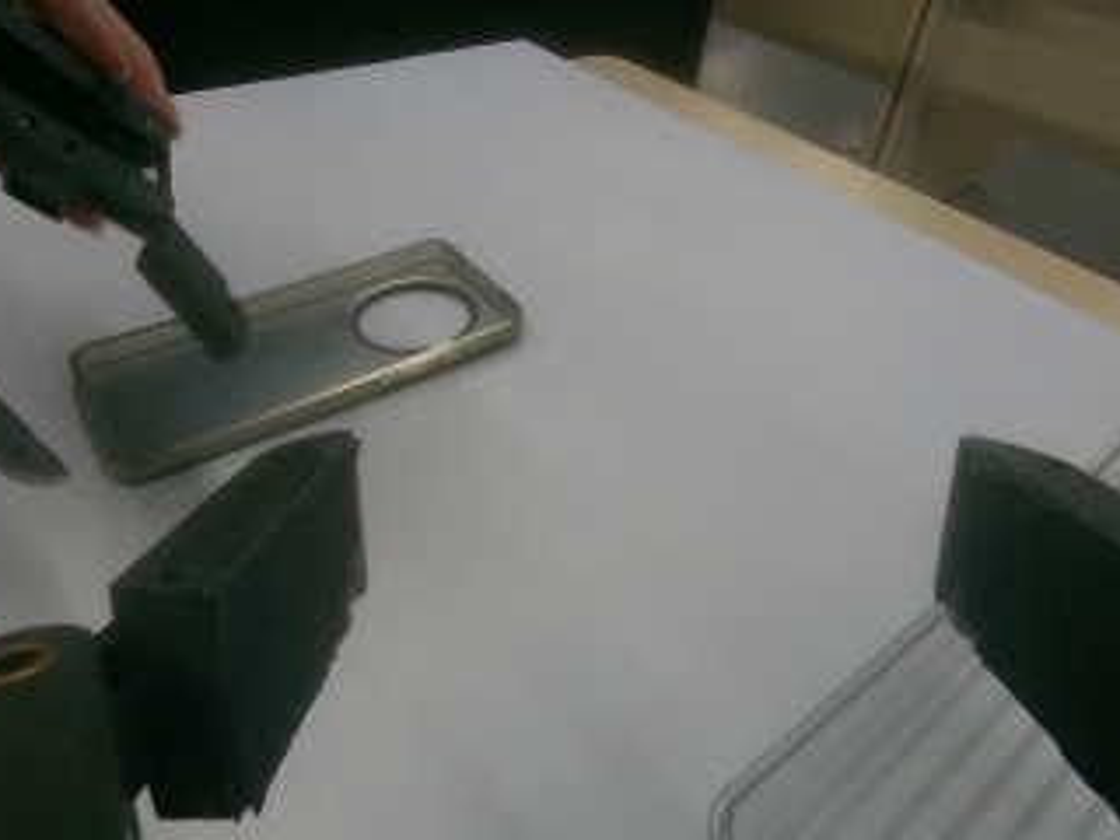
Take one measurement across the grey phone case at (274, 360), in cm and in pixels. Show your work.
Real size ≈ 17.5 cm
Endpoints: (86, 423), (498, 286)
Size in the image = √((498 − 86)² + (423 − 286)²) = 434 px
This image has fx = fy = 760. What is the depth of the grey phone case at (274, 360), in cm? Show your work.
Distance = focal length × real size ÷ size in the image = 760 × 17.5 ÷ 434 = 30.6 cm
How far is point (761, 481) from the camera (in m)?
0.28
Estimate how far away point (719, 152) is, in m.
0.50
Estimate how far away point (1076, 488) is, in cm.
8.2
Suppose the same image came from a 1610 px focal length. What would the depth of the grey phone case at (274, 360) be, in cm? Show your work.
Distance = focal length × real size ÷ size in the image = 1610 × 17.5 ÷ 434 = 64.9 cm
